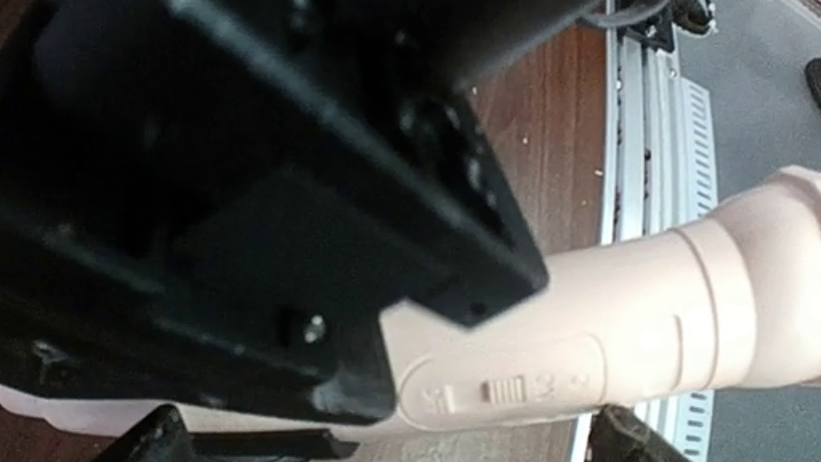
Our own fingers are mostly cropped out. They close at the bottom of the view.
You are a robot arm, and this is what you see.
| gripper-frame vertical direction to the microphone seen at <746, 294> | up |
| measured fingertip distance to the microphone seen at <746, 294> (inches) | 3 |
